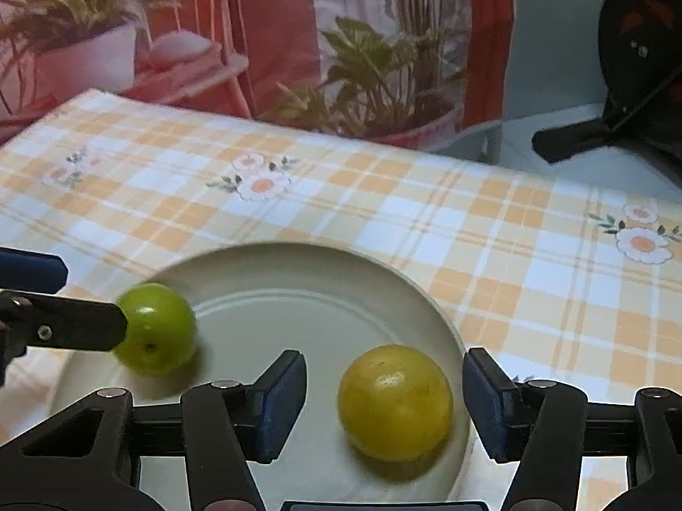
With image x growing to the right, if the target is the yellow fruit at pixel (395, 403) and the gripper is at the green fruit at pixel (156, 327), is the error (target x minus gripper x) negative or positive? Return JSON. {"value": "positive"}
With a barrier placed midway between the yellow fruit at pixel (395, 403) and the green fruit at pixel (156, 327), which side of it in the image, right or left, would the arm reach to grab the yellow fruit at pixel (395, 403)? Return JSON. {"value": "right"}
